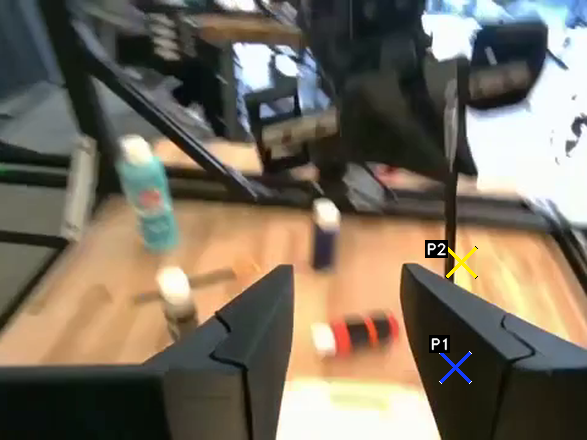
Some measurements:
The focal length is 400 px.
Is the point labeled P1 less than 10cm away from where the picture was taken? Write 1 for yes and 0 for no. 1
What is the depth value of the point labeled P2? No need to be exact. 57cm
